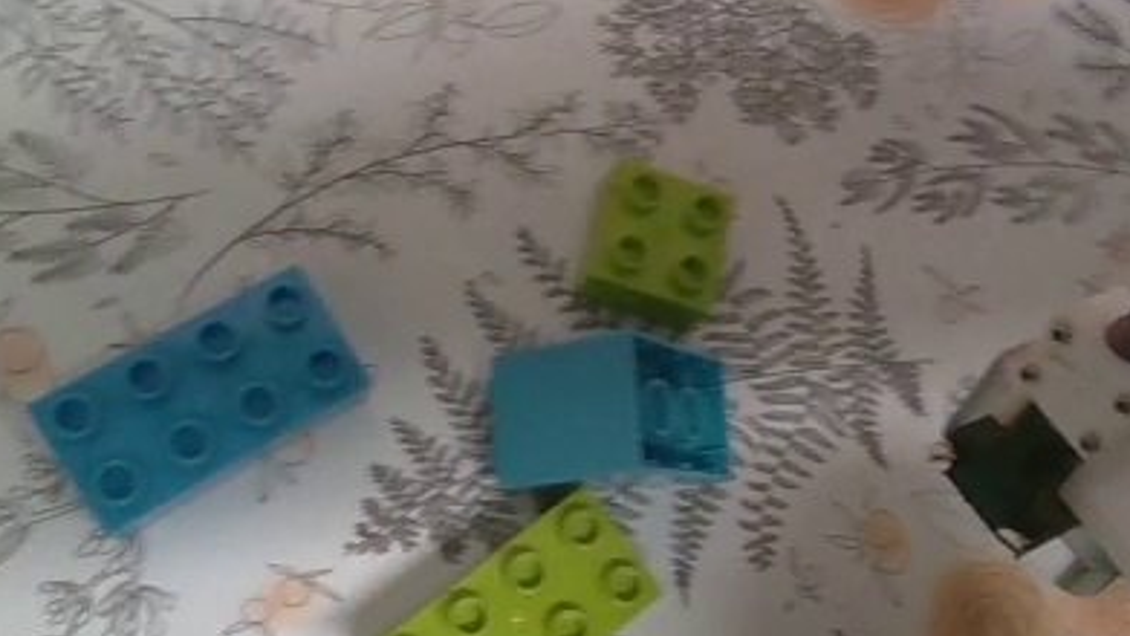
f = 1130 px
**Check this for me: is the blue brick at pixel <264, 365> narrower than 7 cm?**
Yes.

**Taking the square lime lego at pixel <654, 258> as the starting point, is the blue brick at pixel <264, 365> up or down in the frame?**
Down.

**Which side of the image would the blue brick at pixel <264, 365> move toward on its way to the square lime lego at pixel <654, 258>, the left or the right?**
Right.

